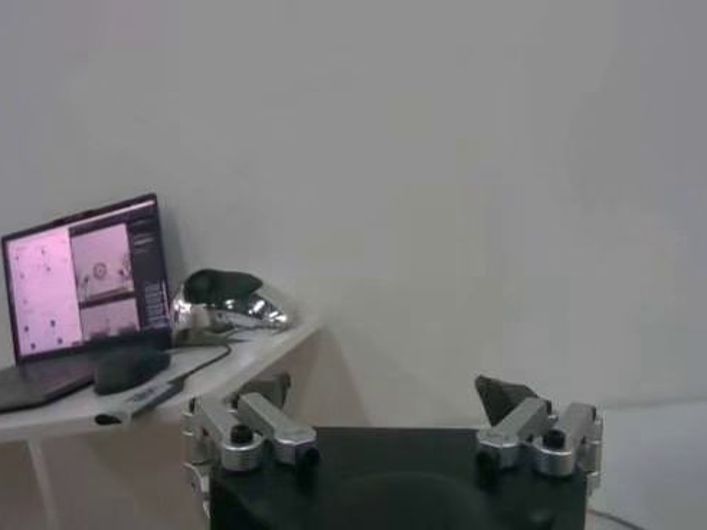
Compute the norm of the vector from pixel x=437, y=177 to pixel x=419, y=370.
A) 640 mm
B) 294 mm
B
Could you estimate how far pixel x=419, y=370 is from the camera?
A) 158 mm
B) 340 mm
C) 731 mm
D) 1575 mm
C
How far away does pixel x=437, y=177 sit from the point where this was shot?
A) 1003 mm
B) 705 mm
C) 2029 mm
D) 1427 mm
B
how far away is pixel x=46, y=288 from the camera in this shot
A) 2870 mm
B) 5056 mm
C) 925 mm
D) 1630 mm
C
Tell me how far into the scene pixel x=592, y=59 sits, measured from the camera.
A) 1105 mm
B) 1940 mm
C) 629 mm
C
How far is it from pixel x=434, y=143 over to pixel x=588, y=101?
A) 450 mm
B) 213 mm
B
